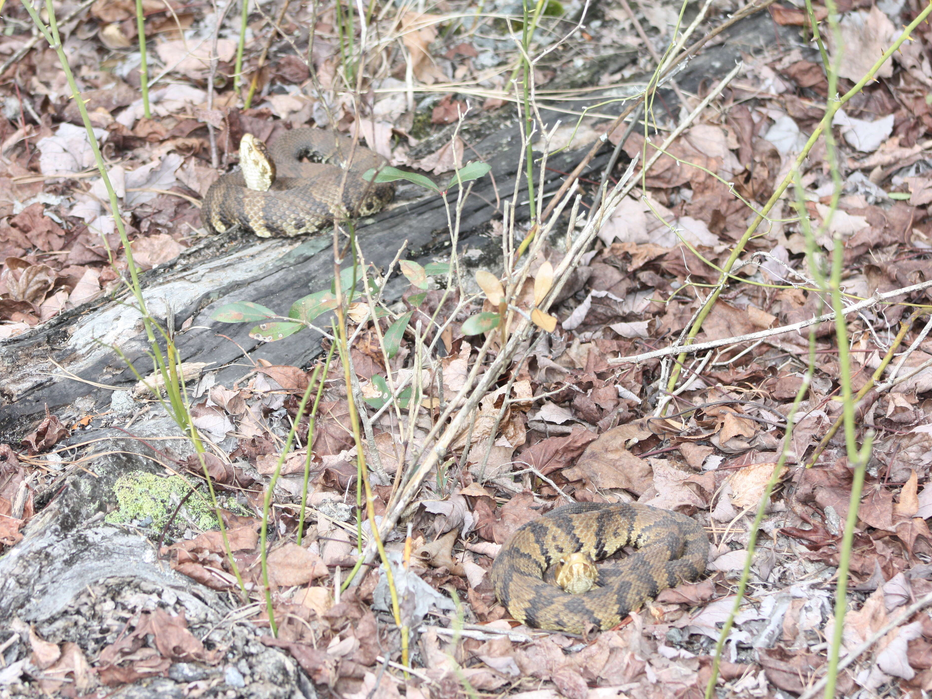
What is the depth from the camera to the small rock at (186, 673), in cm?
228.5
